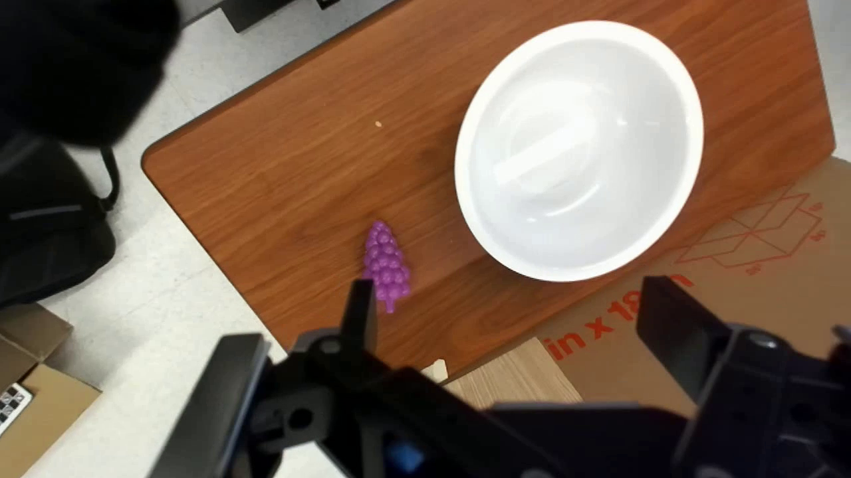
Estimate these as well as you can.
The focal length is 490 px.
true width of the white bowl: 0.200 m.
